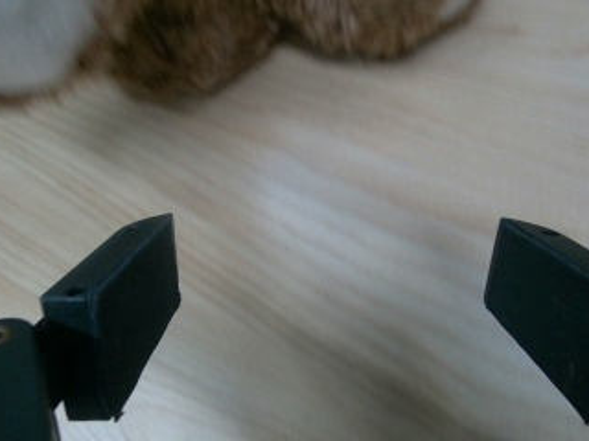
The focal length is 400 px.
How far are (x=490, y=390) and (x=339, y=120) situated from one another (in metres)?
0.119

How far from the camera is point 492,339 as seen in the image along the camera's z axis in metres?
0.130

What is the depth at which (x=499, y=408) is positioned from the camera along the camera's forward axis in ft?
0.397

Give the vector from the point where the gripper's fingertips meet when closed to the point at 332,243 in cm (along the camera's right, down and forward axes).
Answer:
(0.6, 0.2, 3.9)

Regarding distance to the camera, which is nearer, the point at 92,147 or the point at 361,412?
the point at 361,412

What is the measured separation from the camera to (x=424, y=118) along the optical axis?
17.3cm

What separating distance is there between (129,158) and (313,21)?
0.347 ft

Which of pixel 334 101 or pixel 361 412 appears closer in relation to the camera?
pixel 361 412

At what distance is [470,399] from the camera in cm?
12.3

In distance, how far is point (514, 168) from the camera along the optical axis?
157 millimetres

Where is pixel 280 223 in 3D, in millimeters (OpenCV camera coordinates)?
(-6, 1, 158)

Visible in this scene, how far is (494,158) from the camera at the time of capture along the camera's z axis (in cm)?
16.0

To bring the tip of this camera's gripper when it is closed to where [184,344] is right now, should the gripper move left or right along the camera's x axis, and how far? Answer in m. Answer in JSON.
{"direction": "left", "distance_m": 0.047}

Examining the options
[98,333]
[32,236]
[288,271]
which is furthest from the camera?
[32,236]

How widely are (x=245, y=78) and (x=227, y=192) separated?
66 mm

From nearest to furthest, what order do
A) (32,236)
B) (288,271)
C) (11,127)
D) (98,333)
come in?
(98,333)
(288,271)
(32,236)
(11,127)

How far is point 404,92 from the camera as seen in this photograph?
18.1 cm

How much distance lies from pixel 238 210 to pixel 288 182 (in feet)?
0.077

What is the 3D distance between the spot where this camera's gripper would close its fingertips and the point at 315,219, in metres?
0.045

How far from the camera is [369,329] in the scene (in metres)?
0.136

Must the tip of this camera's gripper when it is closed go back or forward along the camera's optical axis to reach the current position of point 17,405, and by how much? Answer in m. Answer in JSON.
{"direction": "back", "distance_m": 0.063}

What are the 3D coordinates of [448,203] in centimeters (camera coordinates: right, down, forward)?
(5.9, -0.7, 15.4)

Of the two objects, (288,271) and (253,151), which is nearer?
(288,271)

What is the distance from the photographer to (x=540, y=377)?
0.123 metres

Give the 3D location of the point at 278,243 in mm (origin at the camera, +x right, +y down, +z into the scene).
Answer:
(-6, 9, 155)

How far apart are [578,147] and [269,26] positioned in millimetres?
146
